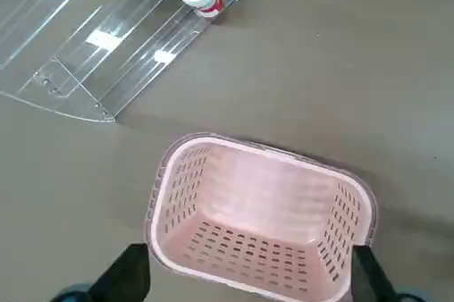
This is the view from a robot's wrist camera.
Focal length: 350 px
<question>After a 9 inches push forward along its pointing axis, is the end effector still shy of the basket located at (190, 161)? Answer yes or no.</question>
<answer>yes</answer>
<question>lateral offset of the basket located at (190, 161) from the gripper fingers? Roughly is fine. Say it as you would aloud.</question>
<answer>five inches to the left</answer>
